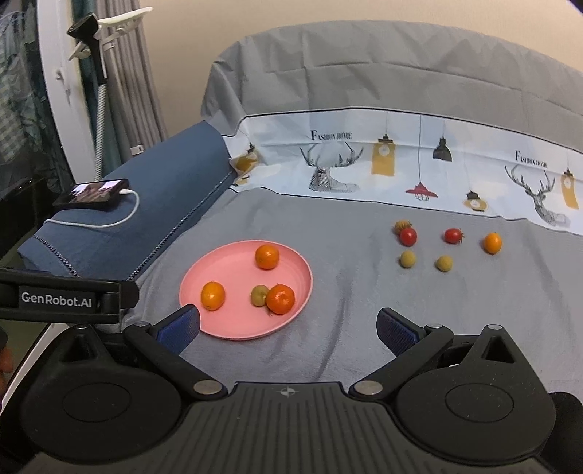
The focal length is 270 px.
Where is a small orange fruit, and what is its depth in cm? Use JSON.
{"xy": [213, 292], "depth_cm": 36.6}
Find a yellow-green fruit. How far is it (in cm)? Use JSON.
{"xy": [407, 259], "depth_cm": 40.5}
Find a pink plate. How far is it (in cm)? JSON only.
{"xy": [229, 265], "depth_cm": 44.4}
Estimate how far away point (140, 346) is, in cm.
7.1
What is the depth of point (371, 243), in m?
0.468
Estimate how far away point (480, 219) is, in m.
0.479
